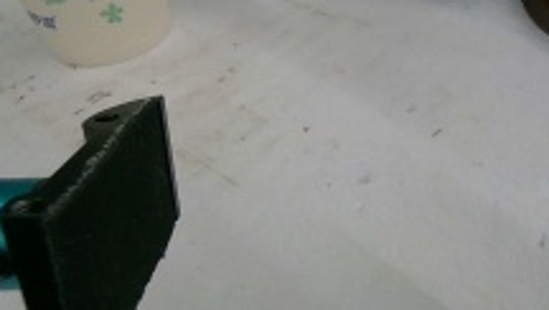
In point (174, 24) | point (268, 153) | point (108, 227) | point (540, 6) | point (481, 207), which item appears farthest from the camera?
point (174, 24)

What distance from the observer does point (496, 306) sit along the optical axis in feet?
0.433

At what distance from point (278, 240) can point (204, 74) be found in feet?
0.297

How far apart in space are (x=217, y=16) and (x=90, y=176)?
0.619ft

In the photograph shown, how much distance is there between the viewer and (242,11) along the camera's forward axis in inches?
10.15

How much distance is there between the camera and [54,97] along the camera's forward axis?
0.223 metres

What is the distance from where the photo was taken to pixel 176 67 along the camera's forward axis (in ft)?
0.752

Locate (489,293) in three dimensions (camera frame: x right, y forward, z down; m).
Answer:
(0.055, 0.135, 0.035)

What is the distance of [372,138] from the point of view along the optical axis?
0.183m

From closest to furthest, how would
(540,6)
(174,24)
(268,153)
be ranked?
(268,153), (540,6), (174,24)

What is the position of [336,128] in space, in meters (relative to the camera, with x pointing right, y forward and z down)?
(0.022, 0.189, -0.009)

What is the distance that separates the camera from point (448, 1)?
24.4cm

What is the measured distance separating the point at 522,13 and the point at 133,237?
0.202m

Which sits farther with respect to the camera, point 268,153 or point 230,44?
point 230,44

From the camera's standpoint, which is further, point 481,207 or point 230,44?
point 230,44

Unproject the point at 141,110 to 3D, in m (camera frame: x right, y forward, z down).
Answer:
(-0.023, 0.100, -0.008)

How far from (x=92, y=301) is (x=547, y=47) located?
0.197m

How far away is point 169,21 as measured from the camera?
247 mm

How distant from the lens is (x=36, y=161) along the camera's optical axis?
0.196 m

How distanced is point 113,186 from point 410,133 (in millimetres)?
119

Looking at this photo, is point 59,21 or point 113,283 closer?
point 113,283

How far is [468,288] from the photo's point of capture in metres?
0.137

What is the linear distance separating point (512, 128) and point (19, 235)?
15.5cm
